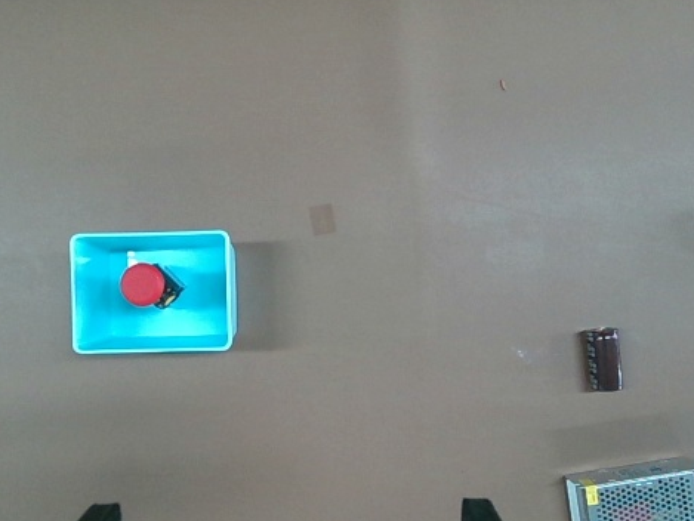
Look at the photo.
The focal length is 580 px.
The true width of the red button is 0.039 m.
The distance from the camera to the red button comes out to 0.506 m.
